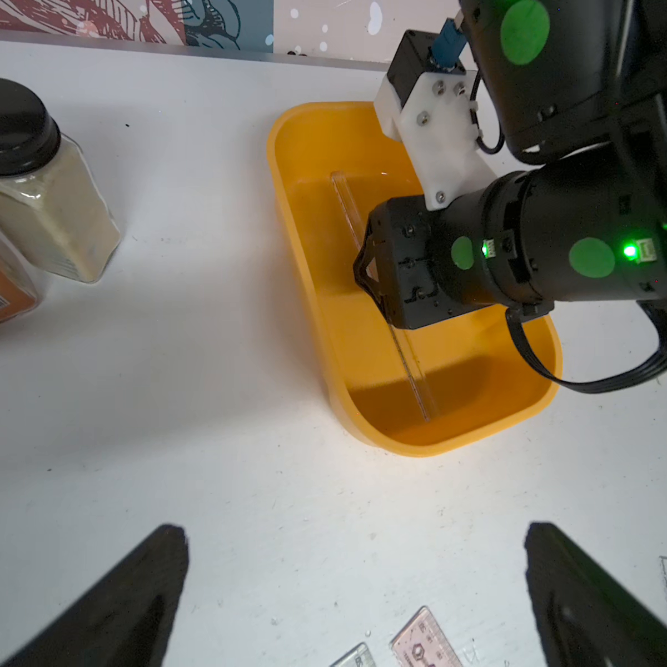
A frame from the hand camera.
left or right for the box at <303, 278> left
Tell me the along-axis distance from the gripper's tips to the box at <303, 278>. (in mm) about 148 millimetres
